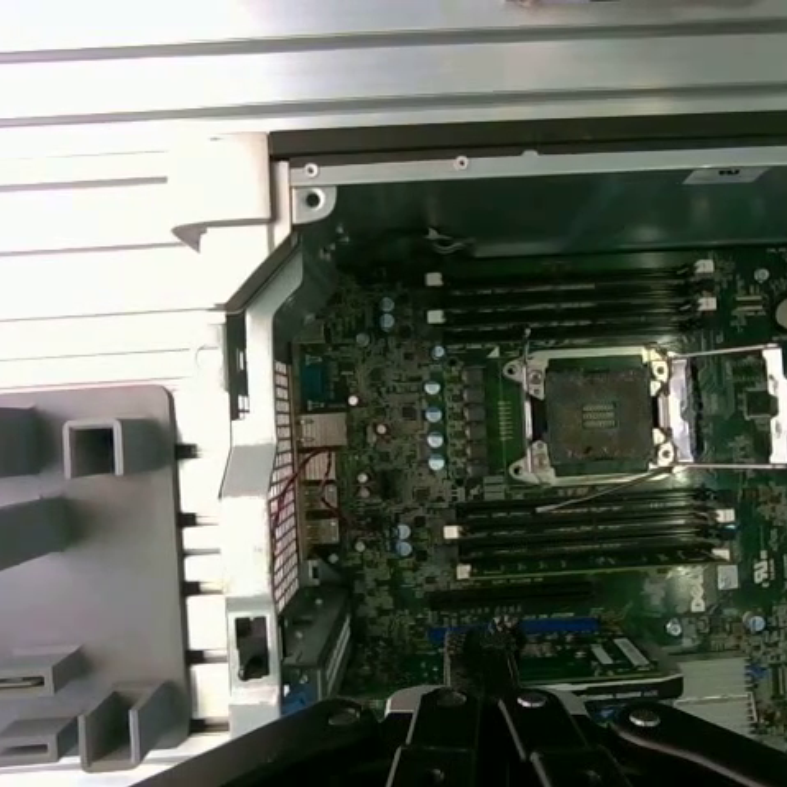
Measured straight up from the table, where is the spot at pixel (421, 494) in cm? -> about 2 cm
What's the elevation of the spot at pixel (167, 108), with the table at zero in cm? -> about 0 cm
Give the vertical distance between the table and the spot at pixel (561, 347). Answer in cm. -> about 2 cm
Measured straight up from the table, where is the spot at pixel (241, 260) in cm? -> about 17 cm
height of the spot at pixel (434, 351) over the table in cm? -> about 2 cm
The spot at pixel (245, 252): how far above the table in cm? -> about 17 cm
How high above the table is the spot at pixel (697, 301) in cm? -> about 3 cm
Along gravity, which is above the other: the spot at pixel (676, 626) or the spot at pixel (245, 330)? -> the spot at pixel (245, 330)
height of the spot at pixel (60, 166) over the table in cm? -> about 0 cm
